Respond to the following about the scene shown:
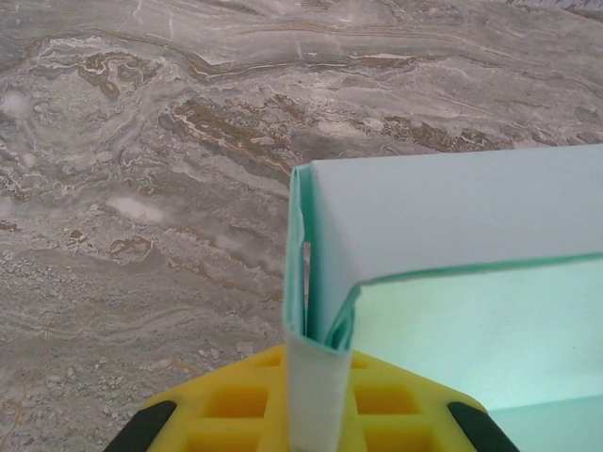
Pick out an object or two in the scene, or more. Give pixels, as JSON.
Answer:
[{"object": "box", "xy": [452, 217]}]

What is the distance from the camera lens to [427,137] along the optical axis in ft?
0.992

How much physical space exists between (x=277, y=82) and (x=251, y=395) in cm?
27.0

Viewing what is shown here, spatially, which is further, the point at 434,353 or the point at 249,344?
the point at 249,344

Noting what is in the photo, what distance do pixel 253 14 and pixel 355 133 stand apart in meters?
0.155

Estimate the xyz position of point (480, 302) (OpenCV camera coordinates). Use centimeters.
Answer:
(5.4, 2.4, 11.4)

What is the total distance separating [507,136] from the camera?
0.326 m

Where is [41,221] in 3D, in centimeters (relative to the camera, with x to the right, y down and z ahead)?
(-14.5, -0.3, 20.1)

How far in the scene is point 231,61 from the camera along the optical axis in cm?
29.6

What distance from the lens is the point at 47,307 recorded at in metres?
0.181

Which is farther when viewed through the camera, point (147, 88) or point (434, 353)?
point (147, 88)

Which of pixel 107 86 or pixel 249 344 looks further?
pixel 107 86

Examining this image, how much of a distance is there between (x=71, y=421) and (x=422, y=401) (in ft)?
0.550

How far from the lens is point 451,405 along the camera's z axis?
6.2cm

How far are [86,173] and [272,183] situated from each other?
11.4 cm

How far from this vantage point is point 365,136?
28.7cm

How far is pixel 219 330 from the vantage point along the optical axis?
0.194 metres

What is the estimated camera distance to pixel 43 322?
178mm
